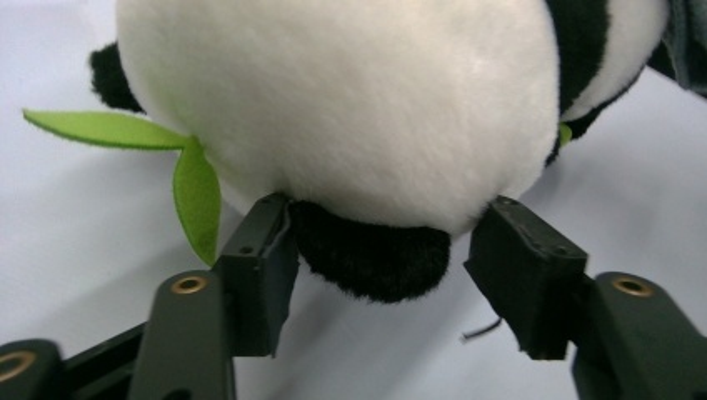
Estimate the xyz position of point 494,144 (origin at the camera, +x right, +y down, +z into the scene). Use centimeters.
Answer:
(3.8, -1.5, 9.7)

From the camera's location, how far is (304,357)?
0.124 metres

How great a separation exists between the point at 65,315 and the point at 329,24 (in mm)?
118

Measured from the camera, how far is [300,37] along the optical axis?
8.3 cm

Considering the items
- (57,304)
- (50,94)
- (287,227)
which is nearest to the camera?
(287,227)

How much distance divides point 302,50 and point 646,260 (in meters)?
0.223

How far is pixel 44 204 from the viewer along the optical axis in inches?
5.17

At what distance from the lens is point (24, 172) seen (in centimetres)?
13.7

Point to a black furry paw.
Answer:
(372,254)

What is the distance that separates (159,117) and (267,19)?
40mm

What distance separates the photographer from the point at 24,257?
119 millimetres

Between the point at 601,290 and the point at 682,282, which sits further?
the point at 682,282

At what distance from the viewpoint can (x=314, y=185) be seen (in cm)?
9.2

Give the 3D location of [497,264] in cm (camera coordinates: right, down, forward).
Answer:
(3.2, 1.4, 8.1)

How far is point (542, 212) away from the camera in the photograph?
0.668ft

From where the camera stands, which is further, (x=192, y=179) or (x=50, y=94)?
(x=50, y=94)

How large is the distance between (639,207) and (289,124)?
247 millimetres

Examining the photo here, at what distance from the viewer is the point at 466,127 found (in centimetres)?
9.2
